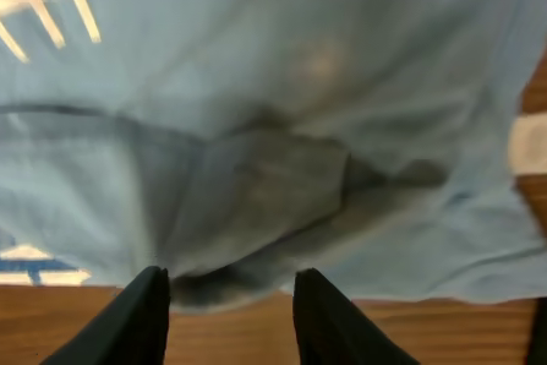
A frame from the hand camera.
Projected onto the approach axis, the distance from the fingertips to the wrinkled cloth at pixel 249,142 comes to 6.8 cm.
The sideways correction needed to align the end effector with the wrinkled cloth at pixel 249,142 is 0.7 cm to the right.
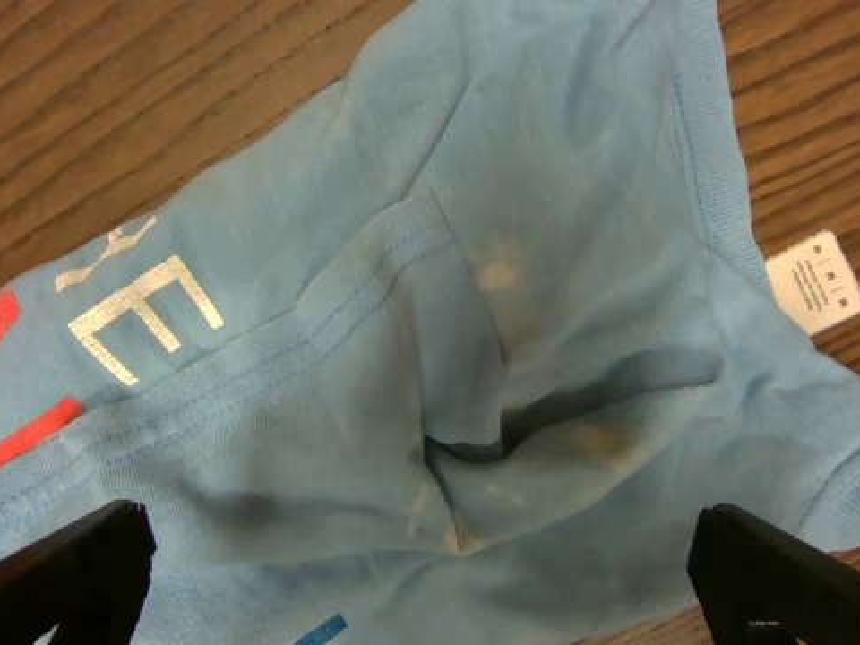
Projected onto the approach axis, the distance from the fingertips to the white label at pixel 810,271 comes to 8.9 cm.
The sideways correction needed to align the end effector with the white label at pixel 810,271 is 11.4 cm to the right.
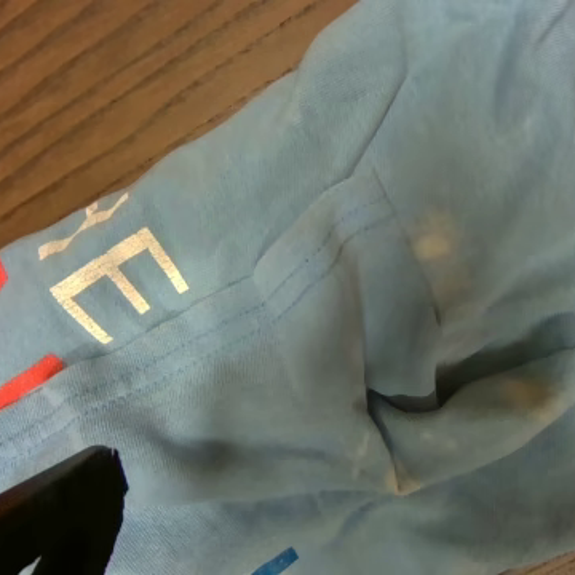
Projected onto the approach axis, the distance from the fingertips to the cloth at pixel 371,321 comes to 6.6 cm.
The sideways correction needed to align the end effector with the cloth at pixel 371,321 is 0.2 cm to the right.
